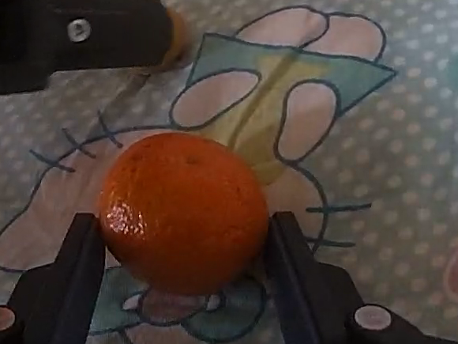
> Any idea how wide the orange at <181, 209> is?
4.0 centimetres
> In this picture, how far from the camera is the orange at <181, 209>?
10.5 centimetres
